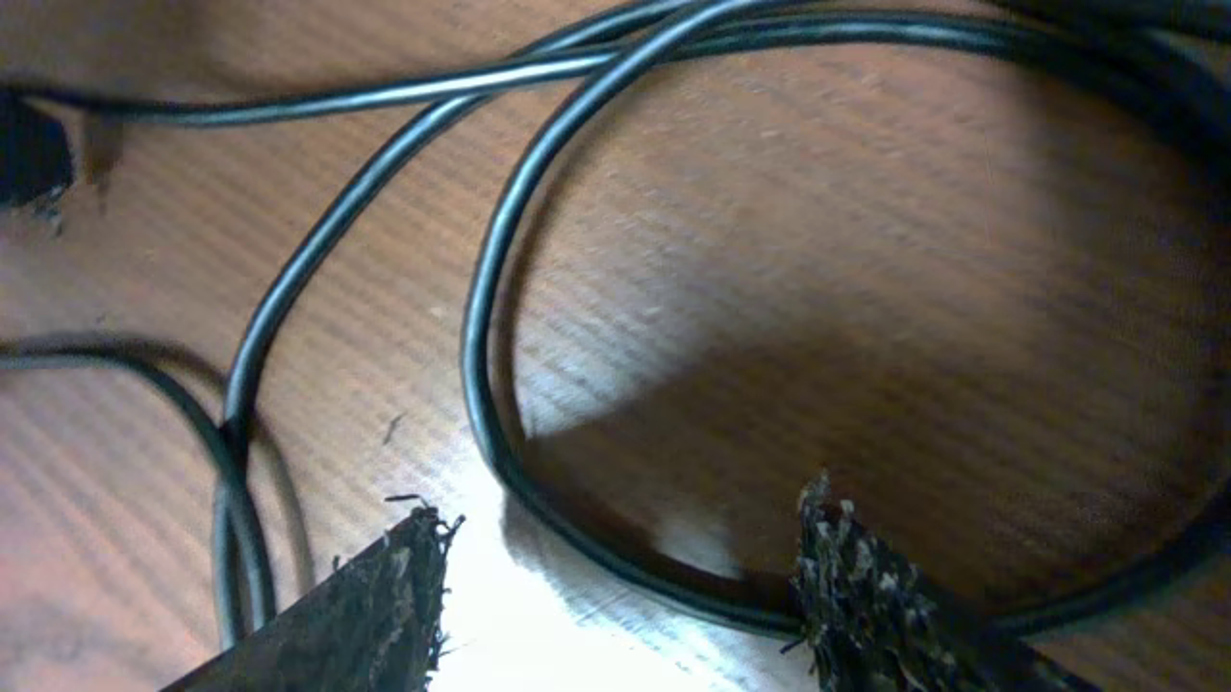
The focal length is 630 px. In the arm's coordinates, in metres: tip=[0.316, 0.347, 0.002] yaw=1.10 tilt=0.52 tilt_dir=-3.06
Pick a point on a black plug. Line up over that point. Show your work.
Black plug: pixel (35, 156)
Spot straight below the gripper: (632, 545)
Offset right in the image ≈ -0.112 m
Offset up in the image ≈ 0.070 m
Image right, in the arm's axes = (cos(yaw), sin(yaw)) = (cos(1.10), sin(1.10)) = (0.454, 0.891)
Image up, in the arm's axes = (-sin(yaw), cos(yaw)) = (-0.891, 0.454)
Move = offset right × image right + offset up × image up = -0.112 × (0.454, 0.891) + 0.070 × (-0.891, 0.454) = (-0.113, -0.068) m
New position = tip + move = (0.316, 0.347) + (-0.113, -0.068) = (0.203, 0.279) m
Distance to move = √((-0.113)² + (-0.068)²) = 0.132 m
Lined up to begin with (within 0.02 m)? 0.132 ≥ 0.02, so no
